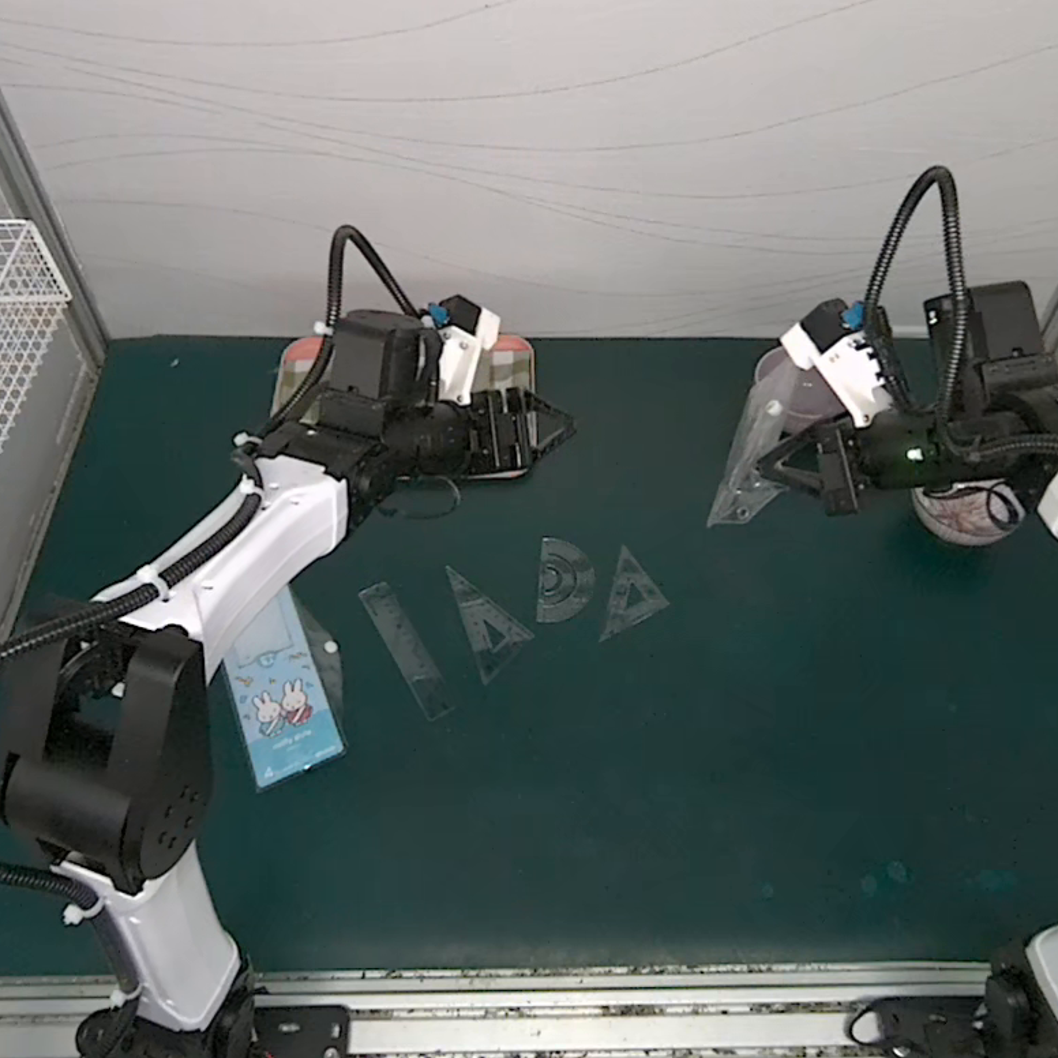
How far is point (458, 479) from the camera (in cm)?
80.0
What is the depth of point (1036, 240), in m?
1.16
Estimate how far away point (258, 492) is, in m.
0.59
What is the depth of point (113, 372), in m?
1.23
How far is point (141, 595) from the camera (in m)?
0.50
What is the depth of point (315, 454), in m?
0.66
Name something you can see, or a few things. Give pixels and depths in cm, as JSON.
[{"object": "clear triangle set square", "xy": [631, 611], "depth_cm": 100.7}, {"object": "clear protractor", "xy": [563, 578], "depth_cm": 102.9}, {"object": "clear straight ruler", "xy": [383, 608], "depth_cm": 100.8}]
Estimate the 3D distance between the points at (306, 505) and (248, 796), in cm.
41.1
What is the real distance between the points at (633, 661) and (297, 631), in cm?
33.1
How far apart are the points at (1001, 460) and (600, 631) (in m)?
0.49
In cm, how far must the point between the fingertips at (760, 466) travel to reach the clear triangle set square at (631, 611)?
27.5
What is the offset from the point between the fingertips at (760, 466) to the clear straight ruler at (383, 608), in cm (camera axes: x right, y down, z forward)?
-33.3, 14.9, 21.5
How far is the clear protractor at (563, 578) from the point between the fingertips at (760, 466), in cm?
30.5
